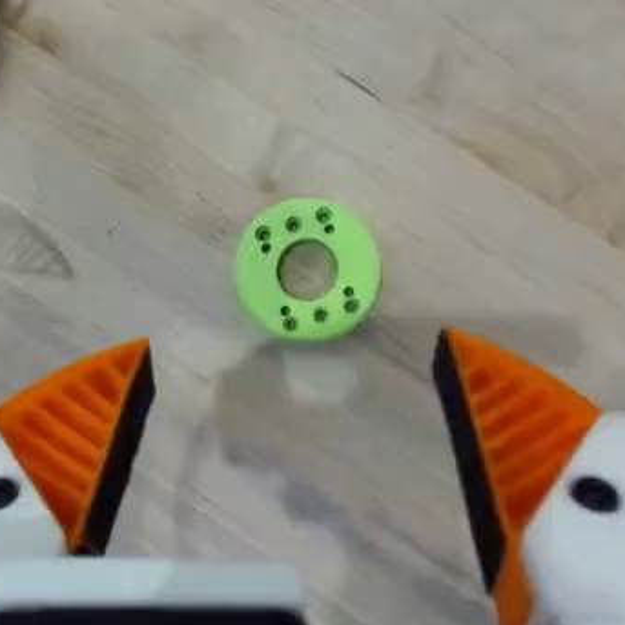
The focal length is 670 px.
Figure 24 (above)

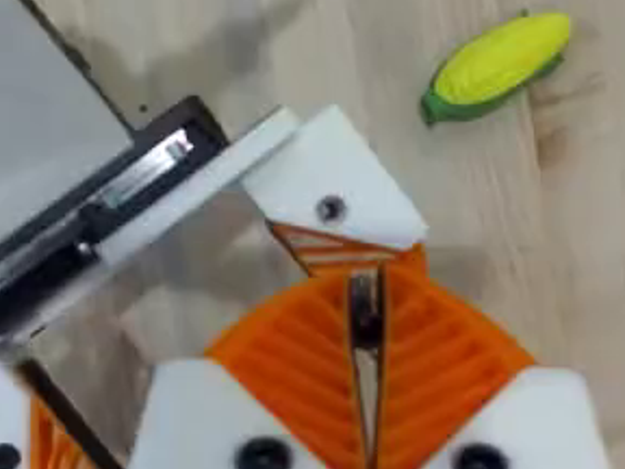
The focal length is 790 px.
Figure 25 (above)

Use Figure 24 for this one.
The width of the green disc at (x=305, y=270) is 9 cm.
